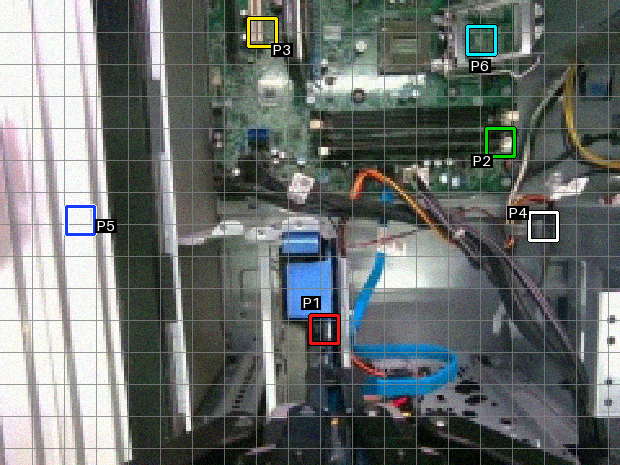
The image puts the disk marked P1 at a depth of 190 millimeters.
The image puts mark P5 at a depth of 348 millimeters.
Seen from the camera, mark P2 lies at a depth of 288 millimeters.
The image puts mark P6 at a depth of 303 millimeters.
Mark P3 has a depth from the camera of 297 millimeters.
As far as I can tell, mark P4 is 253 millimeters from the camera.
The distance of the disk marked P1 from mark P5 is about 274 millimeters.
